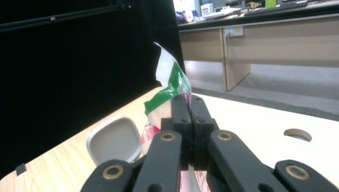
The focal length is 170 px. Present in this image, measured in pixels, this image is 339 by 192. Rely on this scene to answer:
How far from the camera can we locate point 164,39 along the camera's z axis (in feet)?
5.163

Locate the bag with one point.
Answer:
[170, 84]

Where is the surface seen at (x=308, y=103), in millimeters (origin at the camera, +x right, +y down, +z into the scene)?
(1267, 69, 1574)

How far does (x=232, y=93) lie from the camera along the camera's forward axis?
2021 millimetres

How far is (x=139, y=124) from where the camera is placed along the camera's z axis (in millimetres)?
555

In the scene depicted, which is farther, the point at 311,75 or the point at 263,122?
the point at 311,75

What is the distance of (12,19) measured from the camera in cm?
93.8

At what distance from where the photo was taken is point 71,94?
1121 mm

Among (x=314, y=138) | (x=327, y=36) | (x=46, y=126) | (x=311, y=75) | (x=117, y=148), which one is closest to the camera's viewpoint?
(x=117, y=148)

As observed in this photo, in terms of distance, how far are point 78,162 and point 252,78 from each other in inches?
88.90

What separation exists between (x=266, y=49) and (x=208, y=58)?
0.629 m

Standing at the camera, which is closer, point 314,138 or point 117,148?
point 117,148

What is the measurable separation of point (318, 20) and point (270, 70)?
1.125m

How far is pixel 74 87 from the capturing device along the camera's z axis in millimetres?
1128

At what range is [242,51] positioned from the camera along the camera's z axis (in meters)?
1.730

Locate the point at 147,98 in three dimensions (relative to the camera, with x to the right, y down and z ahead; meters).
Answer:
(-0.089, 0.011, 0.708)

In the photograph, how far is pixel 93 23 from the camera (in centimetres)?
115.6

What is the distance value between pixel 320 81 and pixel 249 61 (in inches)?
33.14
